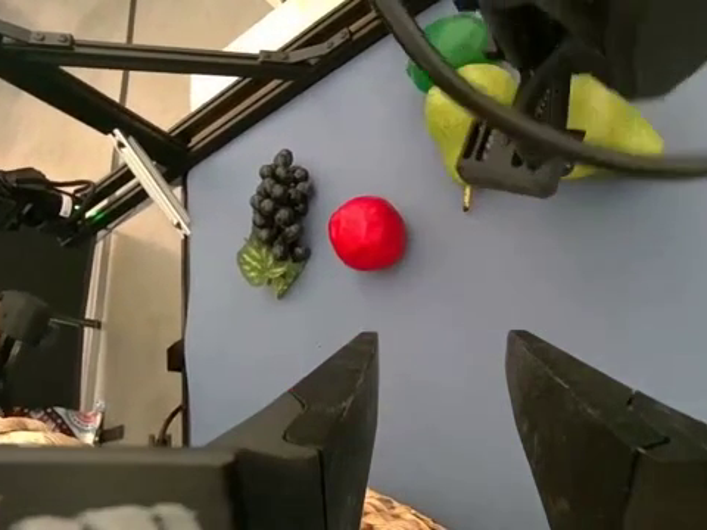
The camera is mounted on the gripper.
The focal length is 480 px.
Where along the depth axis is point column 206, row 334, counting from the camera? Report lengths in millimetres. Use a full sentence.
Point column 206, row 334 is at a depth of 550 mm.

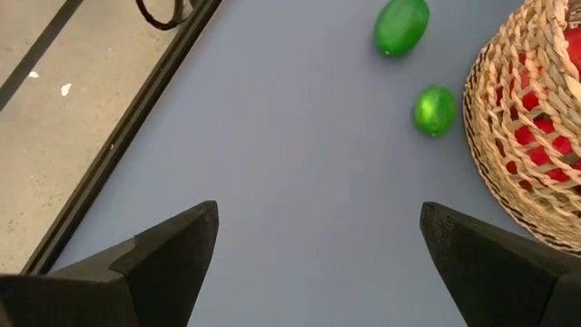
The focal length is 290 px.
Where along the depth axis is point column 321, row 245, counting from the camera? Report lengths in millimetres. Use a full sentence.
Point column 321, row 245 is at a depth of 383 mm.

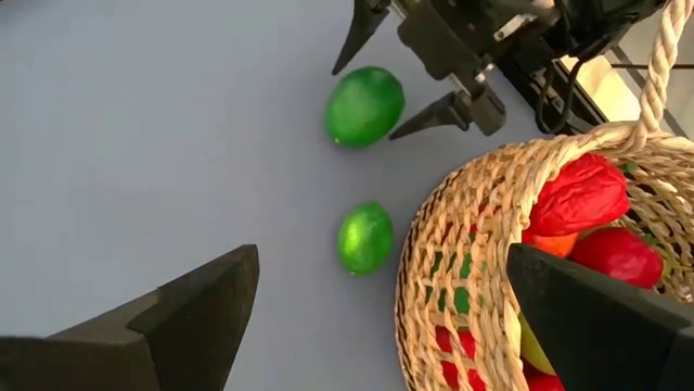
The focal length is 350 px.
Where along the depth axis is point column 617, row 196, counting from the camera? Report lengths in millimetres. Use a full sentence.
Point column 617, row 196 is at a depth of 272 mm.

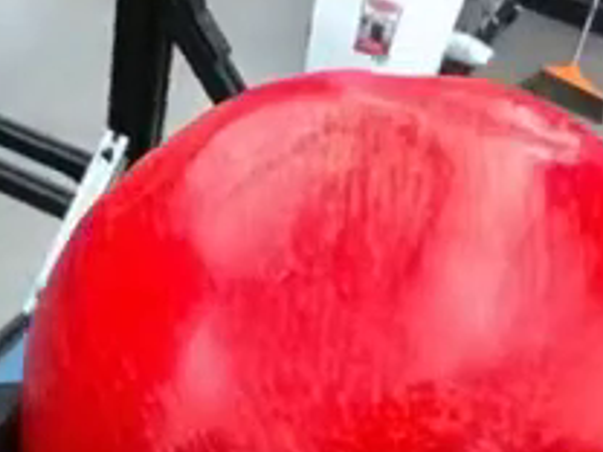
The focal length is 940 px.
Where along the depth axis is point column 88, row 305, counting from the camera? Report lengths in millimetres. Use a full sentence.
Point column 88, row 305 is at a depth of 87 mm.

